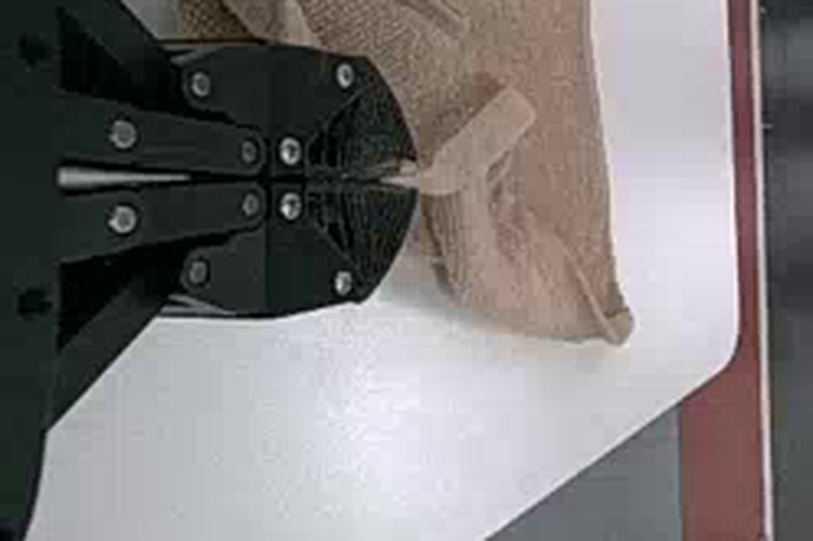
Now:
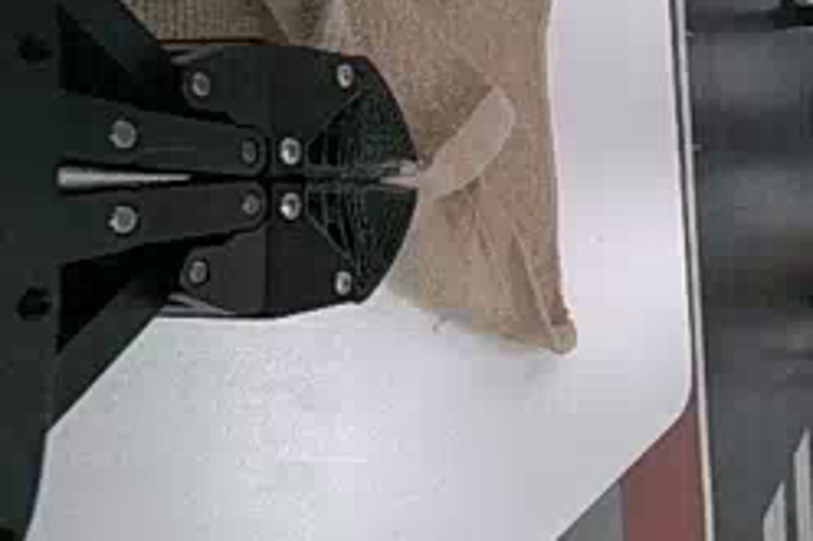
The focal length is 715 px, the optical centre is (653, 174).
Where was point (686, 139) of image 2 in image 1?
[755, 123]
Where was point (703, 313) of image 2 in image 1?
[768, 295]
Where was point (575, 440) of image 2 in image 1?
[606, 385]
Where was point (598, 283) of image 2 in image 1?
[636, 230]
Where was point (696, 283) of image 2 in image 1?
[762, 265]
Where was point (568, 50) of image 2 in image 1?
out of view
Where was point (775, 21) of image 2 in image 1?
out of view
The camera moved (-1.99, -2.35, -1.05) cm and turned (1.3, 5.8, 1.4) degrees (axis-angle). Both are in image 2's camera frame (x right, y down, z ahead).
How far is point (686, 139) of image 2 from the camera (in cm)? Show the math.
Same point in image 1: (755, 123)
Lens distortion: small
Without the rotation = (755, 123) rotated by (-1.3, -5.8, -1.4) degrees = (681, 138)
Shift in x = 681 - 686 = -5 px, too small to triangulate
Depth by eye ≈ 318.5 cm
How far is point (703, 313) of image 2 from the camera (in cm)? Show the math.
Same point in image 1: (768, 295)
Lens distortion: small
Without the rotation = (768, 295) rotated by (-1.3, -5.8, -1.4) degrees = (698, 308)
Shift in x = 698 - 703 = -5 px, too small to triangulate
Depth by eye ≈ 333.8 cm
